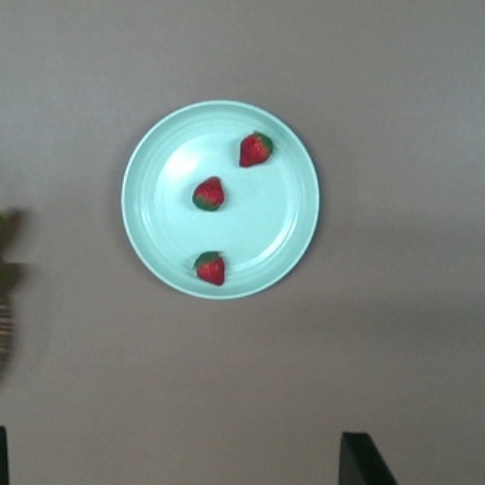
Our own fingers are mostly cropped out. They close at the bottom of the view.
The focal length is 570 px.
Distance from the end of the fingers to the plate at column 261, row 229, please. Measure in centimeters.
That's about 43.7 cm.
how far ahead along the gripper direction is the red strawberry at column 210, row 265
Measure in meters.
That'd be 0.411 m.
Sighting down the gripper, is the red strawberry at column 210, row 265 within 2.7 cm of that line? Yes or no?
Yes
